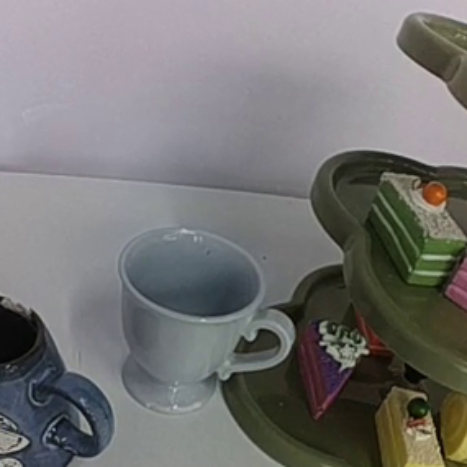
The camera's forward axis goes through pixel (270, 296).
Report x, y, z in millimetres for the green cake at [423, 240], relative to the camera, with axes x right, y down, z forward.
(80, -30, 284)
